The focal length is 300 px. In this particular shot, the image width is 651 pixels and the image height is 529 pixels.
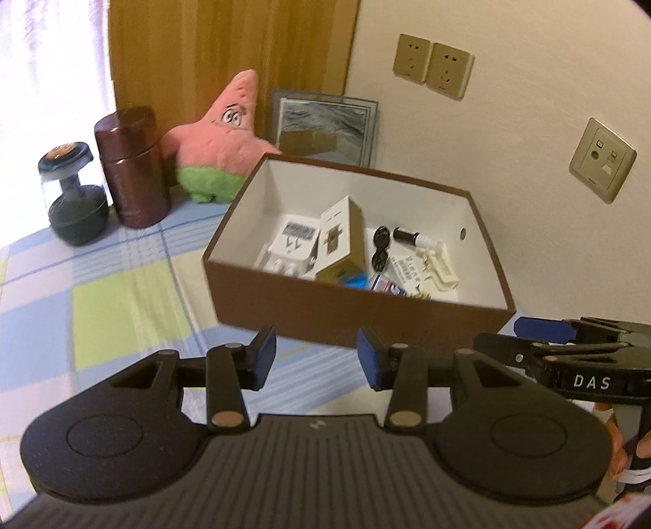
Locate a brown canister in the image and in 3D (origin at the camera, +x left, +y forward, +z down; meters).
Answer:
(132, 166), at (0.288, 0.398, -0.144)

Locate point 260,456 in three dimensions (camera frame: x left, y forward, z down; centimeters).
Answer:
(1.1, 4.9, 3.8)

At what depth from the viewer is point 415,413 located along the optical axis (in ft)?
0.201

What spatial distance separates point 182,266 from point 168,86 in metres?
0.323

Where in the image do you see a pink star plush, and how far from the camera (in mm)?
[221,138], 458 mm

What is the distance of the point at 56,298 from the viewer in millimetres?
336

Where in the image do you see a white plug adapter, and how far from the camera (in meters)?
(291, 243), 0.435 meters

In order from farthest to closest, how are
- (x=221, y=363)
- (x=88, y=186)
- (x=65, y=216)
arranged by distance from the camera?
1. (x=88, y=186)
2. (x=65, y=216)
3. (x=221, y=363)

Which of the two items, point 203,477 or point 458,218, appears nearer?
point 203,477

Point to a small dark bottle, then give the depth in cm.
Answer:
(410, 237), 48.3 cm

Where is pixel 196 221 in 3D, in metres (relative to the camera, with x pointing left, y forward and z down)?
(0.209, 0.500, -0.065)

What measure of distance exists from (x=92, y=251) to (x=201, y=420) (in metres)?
0.346

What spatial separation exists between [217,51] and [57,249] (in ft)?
1.521

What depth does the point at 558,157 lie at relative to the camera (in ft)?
1.033

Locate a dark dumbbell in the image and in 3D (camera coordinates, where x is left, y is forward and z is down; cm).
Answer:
(75, 195), at (40.8, 38.6, -10.6)

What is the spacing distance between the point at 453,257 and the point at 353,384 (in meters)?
0.289

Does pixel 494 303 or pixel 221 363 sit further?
pixel 494 303

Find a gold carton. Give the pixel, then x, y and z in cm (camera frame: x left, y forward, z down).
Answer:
(342,242), at (-3.5, 40.8, -2.1)

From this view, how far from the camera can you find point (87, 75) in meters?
0.331

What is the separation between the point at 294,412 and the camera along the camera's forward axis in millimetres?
300

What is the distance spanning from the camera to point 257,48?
473 mm

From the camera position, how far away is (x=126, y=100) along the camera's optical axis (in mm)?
399

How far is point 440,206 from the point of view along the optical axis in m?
0.473
